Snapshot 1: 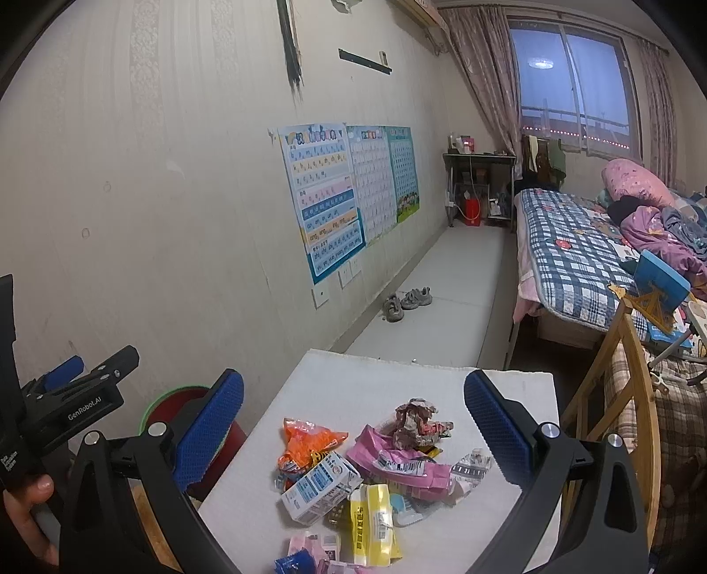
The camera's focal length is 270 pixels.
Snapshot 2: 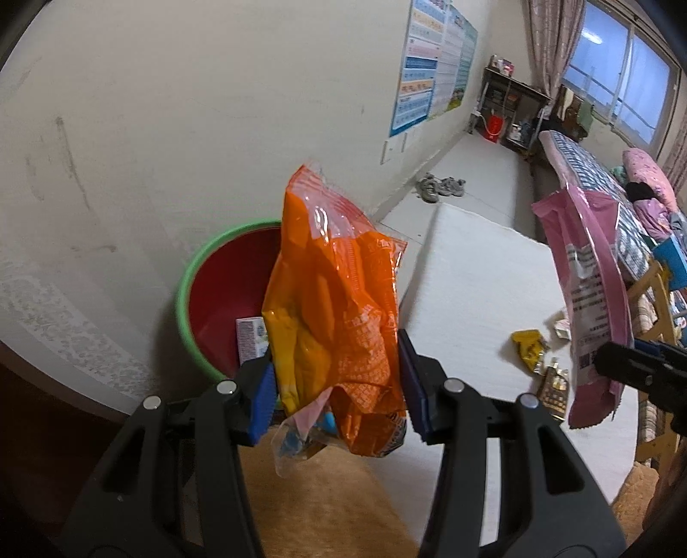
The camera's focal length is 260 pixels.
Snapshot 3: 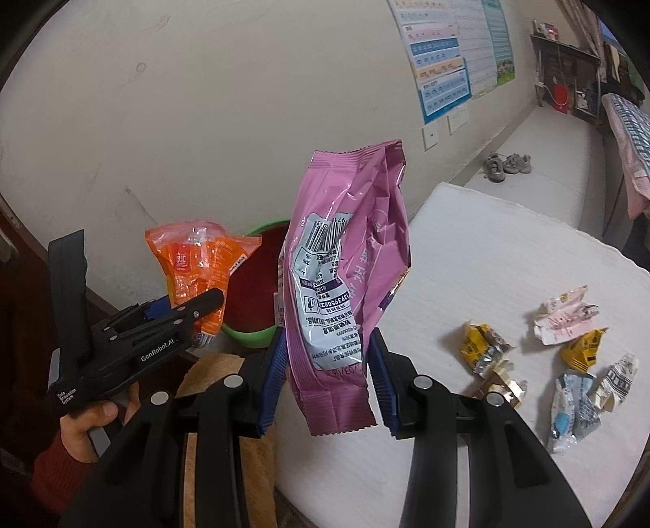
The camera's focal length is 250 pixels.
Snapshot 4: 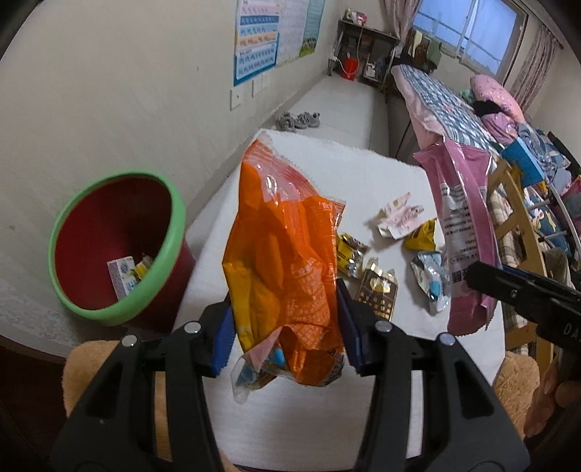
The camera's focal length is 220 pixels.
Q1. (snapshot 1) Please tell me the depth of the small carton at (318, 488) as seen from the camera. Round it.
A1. about 29 centimeters

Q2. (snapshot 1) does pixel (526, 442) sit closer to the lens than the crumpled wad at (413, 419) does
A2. yes

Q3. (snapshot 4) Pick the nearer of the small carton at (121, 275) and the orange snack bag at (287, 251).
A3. the orange snack bag

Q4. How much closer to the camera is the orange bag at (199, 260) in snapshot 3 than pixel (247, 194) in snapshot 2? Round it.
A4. 21 centimeters

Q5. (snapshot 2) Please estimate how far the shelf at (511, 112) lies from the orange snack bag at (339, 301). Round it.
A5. about 298 centimeters

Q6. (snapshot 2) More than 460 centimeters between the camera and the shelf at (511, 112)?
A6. no

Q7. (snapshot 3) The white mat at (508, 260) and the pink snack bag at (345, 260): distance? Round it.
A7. about 29 centimeters

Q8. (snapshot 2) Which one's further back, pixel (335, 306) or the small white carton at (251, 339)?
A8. the small white carton at (251, 339)

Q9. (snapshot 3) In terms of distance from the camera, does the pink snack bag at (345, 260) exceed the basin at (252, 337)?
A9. no

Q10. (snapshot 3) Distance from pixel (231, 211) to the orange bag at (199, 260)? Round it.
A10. about 33 centimeters

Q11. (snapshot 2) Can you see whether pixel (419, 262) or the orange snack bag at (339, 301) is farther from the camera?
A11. pixel (419, 262)

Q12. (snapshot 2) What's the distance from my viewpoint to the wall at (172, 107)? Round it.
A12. about 22 centimeters

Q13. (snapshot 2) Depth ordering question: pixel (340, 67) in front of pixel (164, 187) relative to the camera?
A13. no

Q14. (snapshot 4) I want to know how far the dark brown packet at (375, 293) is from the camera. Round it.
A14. about 24 centimeters

